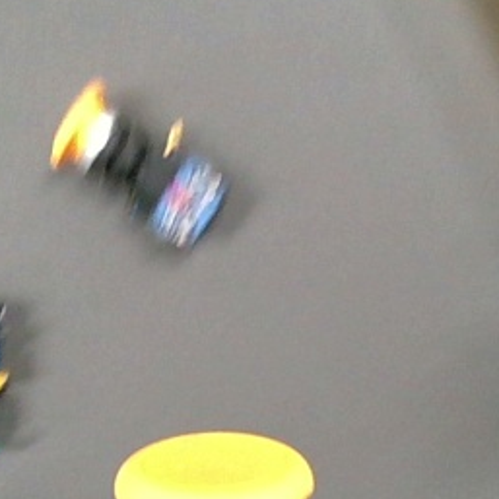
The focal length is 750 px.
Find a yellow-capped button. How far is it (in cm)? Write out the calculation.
Location: (208, 484)
Edges: (115, 486), (313, 486)
Size in the image = 313 - 115 = 198 px
Physical size ≈ 3.7 cm
Distance = focal length × physical size / size in the image = 750 × 3.7 / 198 = 14.0 cm
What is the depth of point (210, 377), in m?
0.390
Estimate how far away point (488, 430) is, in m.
0.408
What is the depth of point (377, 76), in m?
0.365
